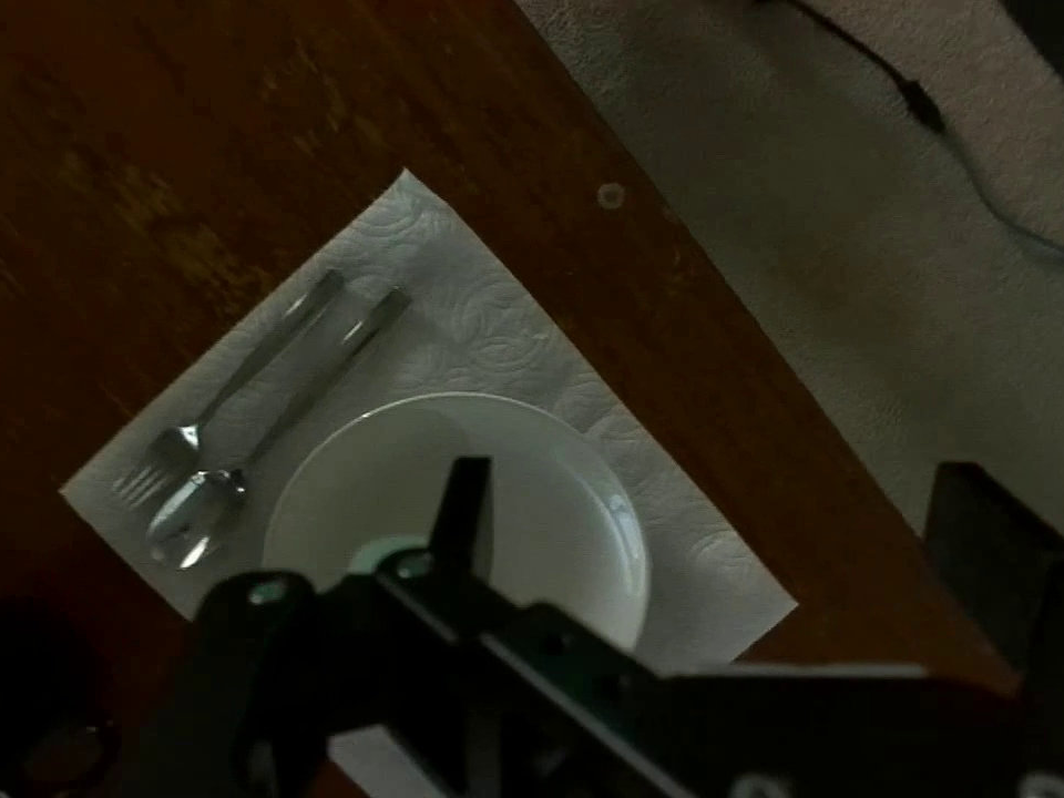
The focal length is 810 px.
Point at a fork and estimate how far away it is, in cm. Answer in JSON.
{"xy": [165, 463], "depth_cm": 47.2}
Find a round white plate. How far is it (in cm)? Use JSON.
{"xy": [357, 505], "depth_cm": 46.7}
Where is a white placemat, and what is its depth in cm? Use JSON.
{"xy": [476, 341], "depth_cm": 46.6}
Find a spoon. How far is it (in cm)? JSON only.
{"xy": [190, 524], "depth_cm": 46.5}
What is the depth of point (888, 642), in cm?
51.2
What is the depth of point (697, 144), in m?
1.186
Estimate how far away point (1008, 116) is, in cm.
118.1
